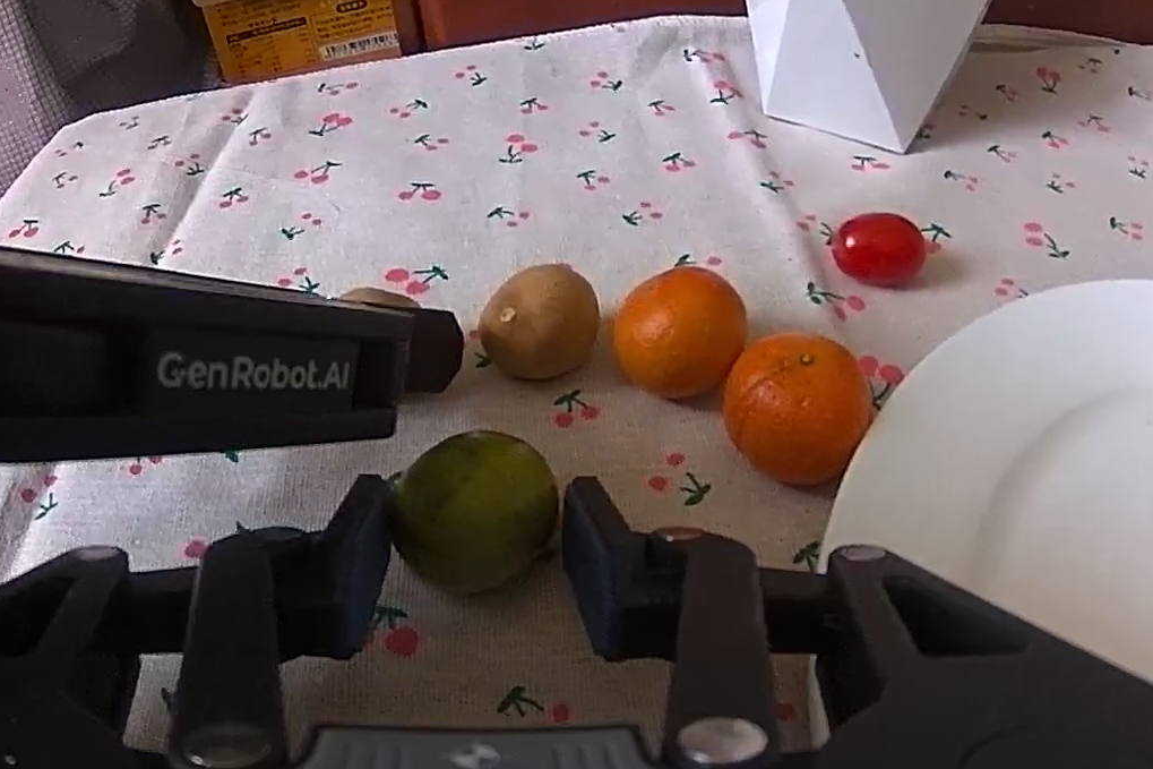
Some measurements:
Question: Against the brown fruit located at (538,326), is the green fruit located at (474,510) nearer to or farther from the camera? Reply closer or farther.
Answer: closer

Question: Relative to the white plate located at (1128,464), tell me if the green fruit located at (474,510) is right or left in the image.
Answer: left

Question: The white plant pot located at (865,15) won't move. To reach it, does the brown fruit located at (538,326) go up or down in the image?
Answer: up

